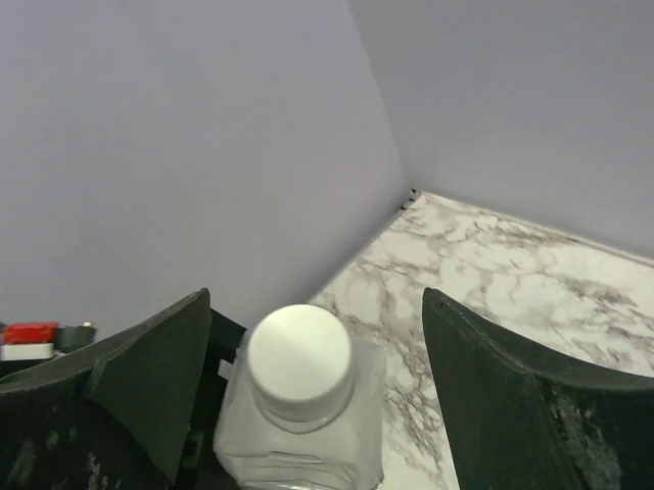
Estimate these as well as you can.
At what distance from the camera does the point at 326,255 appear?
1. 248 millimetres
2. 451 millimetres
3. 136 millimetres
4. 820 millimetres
4. 820 millimetres

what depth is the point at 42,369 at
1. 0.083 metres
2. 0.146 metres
1. 0.083 metres

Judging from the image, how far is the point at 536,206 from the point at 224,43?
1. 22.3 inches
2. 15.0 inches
1. 22.3 inches

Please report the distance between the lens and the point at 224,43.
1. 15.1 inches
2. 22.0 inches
2. 22.0 inches

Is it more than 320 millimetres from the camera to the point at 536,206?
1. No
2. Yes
2. Yes

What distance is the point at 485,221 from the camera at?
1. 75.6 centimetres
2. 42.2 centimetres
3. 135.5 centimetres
1. 75.6 centimetres

